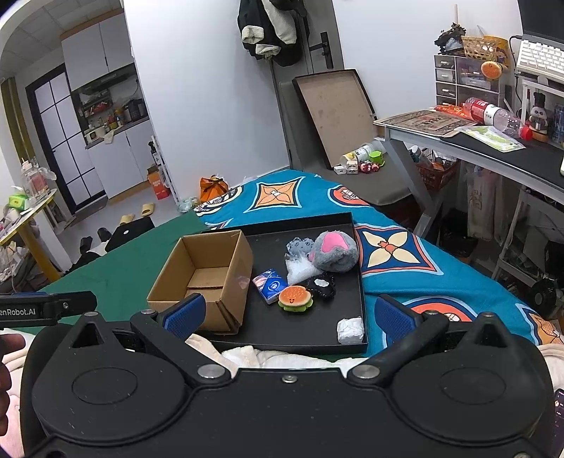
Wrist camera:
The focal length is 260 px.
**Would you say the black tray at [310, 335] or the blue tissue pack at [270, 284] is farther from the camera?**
The blue tissue pack

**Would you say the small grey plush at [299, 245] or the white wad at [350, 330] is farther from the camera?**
The small grey plush

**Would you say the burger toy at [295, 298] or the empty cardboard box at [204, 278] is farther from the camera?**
The empty cardboard box

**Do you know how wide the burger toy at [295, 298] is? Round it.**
About 6 centimeters

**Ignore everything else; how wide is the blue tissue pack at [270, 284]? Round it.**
About 5 centimeters

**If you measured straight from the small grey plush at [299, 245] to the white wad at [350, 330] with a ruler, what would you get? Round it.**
About 24 centimeters

